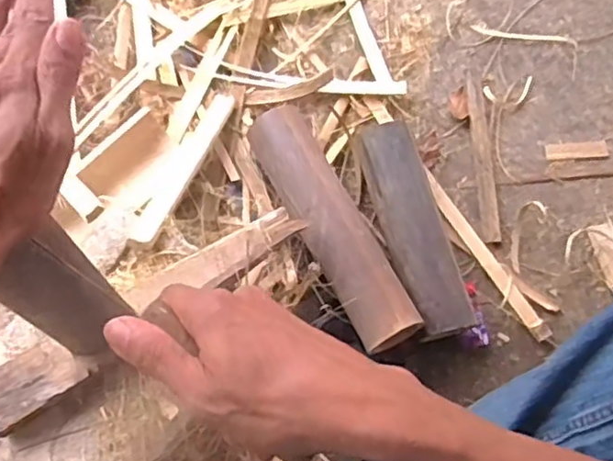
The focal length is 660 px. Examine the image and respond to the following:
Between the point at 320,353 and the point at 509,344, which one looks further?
the point at 509,344

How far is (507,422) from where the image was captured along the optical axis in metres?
0.524

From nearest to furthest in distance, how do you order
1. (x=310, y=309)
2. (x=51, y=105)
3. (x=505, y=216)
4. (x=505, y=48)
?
1. (x=51, y=105)
2. (x=310, y=309)
3. (x=505, y=216)
4. (x=505, y=48)

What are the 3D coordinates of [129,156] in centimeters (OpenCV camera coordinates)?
(-20.2, -8.4, 74.2)

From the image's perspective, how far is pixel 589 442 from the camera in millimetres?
491

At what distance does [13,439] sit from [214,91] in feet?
1.441

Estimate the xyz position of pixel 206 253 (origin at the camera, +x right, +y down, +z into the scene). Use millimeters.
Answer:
(-96, 23, 631)

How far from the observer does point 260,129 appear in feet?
2.404

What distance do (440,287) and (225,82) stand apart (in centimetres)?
35.8

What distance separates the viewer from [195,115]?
786 mm

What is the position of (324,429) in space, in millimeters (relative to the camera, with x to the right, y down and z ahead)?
(8, 88, 294)

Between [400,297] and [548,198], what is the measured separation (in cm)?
24.5

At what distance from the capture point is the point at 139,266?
0.649 m

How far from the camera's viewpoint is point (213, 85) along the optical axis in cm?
79.6

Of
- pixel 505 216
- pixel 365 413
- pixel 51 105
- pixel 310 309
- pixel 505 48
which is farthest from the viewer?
pixel 505 48

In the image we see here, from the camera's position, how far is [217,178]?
760mm

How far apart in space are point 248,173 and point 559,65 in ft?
1.395

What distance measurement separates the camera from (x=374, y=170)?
2.412 ft

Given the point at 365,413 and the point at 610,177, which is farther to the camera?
the point at 610,177

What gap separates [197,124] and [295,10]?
211mm

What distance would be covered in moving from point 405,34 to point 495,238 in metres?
0.292

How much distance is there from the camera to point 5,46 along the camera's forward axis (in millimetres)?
347

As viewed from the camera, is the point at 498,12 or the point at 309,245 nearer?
the point at 309,245
